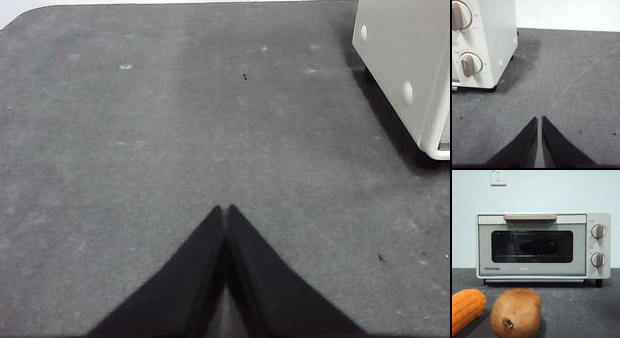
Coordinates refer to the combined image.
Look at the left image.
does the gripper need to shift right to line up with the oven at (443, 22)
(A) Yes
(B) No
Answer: A
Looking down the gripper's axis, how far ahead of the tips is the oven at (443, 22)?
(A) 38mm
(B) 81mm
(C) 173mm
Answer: C
